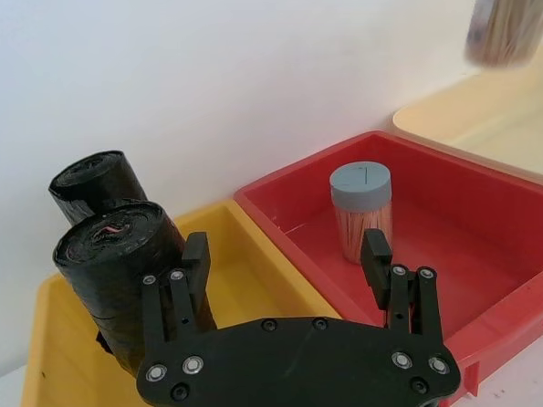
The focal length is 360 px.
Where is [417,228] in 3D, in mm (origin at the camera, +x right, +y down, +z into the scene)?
(149, 26, 363)

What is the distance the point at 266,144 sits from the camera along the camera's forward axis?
0.359 m

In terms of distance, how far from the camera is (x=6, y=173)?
0.269m

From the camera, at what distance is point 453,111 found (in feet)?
1.549

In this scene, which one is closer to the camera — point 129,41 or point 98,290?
point 98,290

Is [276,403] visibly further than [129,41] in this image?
No

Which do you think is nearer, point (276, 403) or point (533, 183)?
point (276, 403)

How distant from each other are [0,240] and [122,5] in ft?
0.675

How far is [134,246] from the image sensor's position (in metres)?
0.143

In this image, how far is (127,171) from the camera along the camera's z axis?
0.243m

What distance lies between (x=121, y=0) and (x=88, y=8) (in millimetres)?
24

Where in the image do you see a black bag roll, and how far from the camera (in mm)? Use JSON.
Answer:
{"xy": [122, 261], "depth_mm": 141}

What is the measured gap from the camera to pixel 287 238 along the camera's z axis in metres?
0.290

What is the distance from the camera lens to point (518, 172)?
283 millimetres

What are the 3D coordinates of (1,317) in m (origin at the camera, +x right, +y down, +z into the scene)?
(-0.233, 0.098, 0.308)

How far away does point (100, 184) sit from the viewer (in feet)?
0.726

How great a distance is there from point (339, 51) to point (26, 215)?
0.319 metres

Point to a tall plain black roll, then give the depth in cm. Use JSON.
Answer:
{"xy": [89, 174], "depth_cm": 22.4}

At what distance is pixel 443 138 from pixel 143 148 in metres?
0.378
